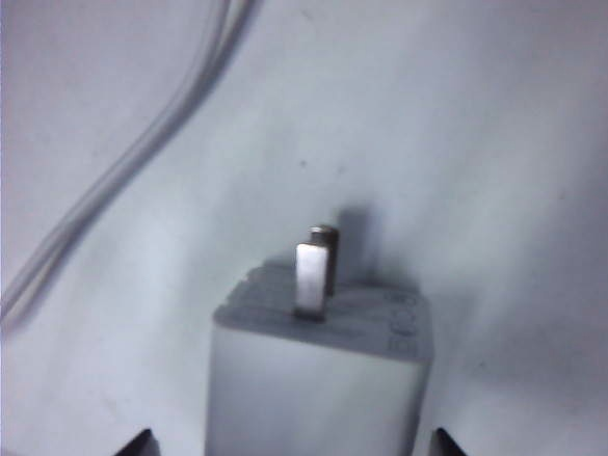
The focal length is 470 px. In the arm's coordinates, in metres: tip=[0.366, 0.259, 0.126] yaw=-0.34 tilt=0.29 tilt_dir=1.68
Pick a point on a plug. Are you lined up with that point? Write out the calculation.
Plug: pixel (319, 363)
Spot straight below the gripper: (294, 431)
Gap right in the image ~ 0.006 m
Gap up in the image ~ 0.019 m
Image right, in the arm's axes = (cos(yaw), sin(yaw)) = (cos(-0.34), sin(-0.34)) = (0.943, -0.333)
Image up, in the arm's axes = (-sin(yaw), cos(yaw)) = (0.333, 0.943)
Move = gap right * image right + gap up * image up = 0.006 * (0.943, -0.333) + 0.019 * (0.333, 0.943) = (0.012, 0.016) m
New position = tip + move = (0.366, 0.259) + (0.012, 0.016) = (0.378, 0.275) m
Length of the move = sqrt(0.012**2 + 0.016**2) = 0.02000 m
Lined up (within 0.02 m)? 0.02000 >= 0.02, so no
